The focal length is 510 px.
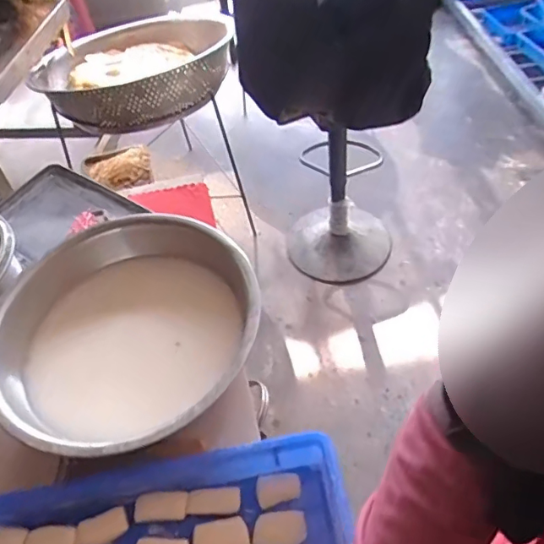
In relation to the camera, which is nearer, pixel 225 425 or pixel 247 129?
pixel 225 425

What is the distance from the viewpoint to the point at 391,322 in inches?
67.85

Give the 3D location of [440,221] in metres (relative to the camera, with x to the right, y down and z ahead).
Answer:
(0.694, -0.208, 2.085)

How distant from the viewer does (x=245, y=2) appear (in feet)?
3.501

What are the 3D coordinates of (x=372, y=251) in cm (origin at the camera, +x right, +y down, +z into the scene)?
(38.7, -8.0, 194.4)

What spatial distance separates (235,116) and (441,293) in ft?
5.199

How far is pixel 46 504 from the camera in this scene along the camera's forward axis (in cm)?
60.7

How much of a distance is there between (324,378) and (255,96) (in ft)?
2.813

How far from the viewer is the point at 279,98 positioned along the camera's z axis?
1332 mm

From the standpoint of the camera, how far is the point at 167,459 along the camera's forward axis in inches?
24.13

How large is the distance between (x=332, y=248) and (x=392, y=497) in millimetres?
1631

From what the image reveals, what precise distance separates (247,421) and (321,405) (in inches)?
33.37

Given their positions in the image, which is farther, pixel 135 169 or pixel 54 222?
pixel 135 169

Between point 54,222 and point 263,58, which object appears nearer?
point 54,222

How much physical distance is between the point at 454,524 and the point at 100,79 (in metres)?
1.769

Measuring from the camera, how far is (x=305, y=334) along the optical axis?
1.754 metres

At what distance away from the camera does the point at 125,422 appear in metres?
0.679

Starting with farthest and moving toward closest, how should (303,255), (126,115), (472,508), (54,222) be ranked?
1. (303,255)
2. (126,115)
3. (54,222)
4. (472,508)

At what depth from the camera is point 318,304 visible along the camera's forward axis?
5.976 feet

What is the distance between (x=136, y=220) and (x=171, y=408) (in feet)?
0.971

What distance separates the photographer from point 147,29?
203.2 cm

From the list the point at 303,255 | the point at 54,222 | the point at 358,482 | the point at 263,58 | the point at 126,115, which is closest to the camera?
the point at 54,222

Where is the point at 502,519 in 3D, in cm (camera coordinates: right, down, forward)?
(16.4, 17.7, 36.6)
